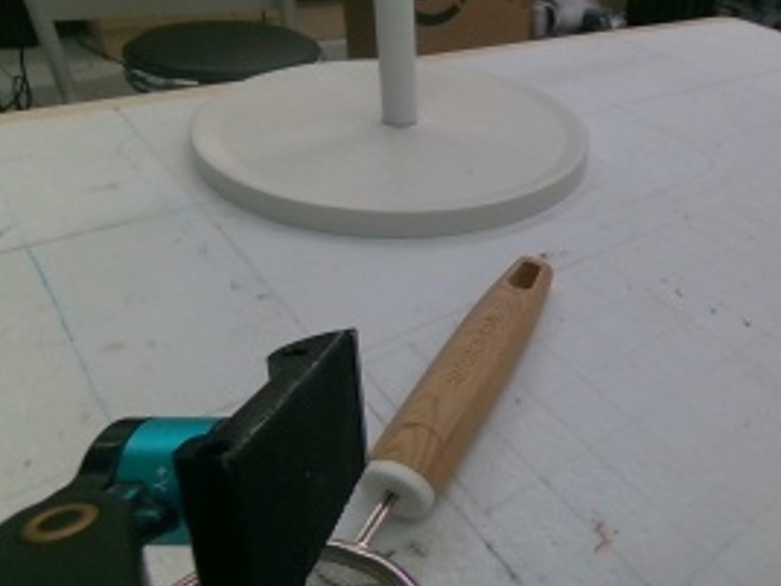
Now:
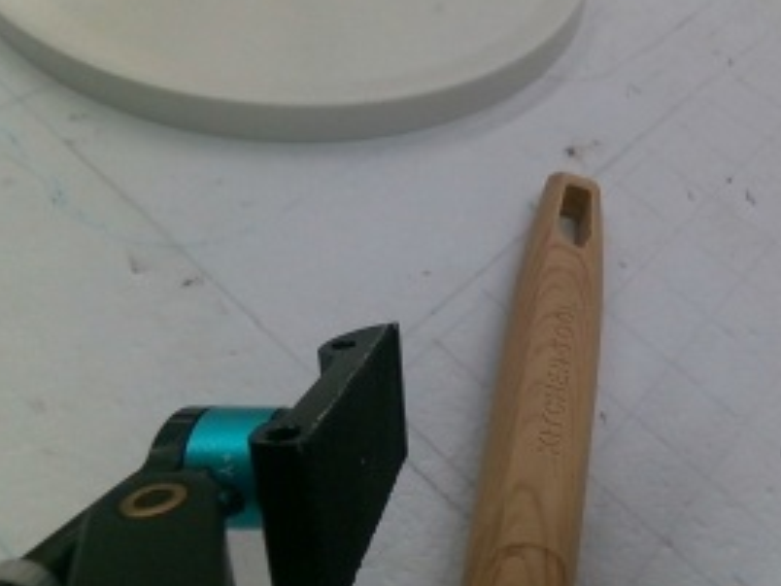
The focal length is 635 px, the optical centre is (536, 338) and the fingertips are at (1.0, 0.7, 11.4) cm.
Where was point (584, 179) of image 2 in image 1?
[540, 261]
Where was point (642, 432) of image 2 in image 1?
[546, 414]
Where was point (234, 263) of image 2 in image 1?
[293, 291]
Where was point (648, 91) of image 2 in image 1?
[614, 228]
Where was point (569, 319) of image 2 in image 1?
[496, 322]
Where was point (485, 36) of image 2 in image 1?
[495, 186]
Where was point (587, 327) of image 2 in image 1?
[510, 332]
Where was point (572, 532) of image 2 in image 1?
[460, 439]
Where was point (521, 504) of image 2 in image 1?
[424, 404]
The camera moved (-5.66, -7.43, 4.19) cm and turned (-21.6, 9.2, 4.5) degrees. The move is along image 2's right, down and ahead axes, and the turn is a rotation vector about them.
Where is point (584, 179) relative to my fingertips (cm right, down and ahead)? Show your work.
In image 1: (540, 261)
Lens distortion: small
With the camera's turn undone = (540, 261) rotated by (21.6, -9.2, -4.5) degrees = (412, -6)
Parallax in y = -6 - 179 = -185 px
Pixels from centre = -6 - 338 = -344 px
Depth = (focal length · move down - pixels from centre · move ahead) / parallax = (635 · (-7.43) - (-344) · 4.19) / (-185) = (-4718.05 - (-1441.36)) / (-185) = -3276.69 / (-185) = 17.7 cm
Right of the camera = (x - centre x) · depth / focal length = (584 - 536) · 17.7 / 635 = 1.3 cm
Down from the camera = (y - centre y) · depth / focal length = (179 - 338) · 17.7 / 635 = -4.4 cm
Offset = (right, down, depth) - fingertips = (1.3, -4.4, 17.7) - (1.0, 0.7, 11.4) = (0.3, -5.1, 6.3) cm
Is that point where the fingertips would close? no
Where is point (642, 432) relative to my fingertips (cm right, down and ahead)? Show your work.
In image 1: (546, 414)
Lens distortion: small
With the camera's turn undone = (546, 414) rotated by (21.6, -9.2, -4.5) degrees = (438, 173)
Parallax in y = 173 - 432 = -259 px
Pixels from centre = 173 - 338 = -165 px
Depth = (focal length · move down - pixels from centre · move ahead) / parallax = (635 · (-7.43) - (-165) · 4.19) / (-259) = (-4718.05 - (-691.35)) / (-259) = -4026.7 / (-259) = 15.5 cm
Right of the camera = (x - centre x) · depth / focal length = (642 - 536) · 15.5 / 635 = 2.6 cm
Down from the camera = (y - centre y) · depth / focal length = (432 - 338) · 15.5 / 635 = 2.3 cm
Offset = (right, down, depth) - fingertips = (2.6, 2.3, 15.5) - (1.0, 0.7, 11.4) = (1.6, 1.6, 4.1) cm
Is that point where the fingertips would close? no
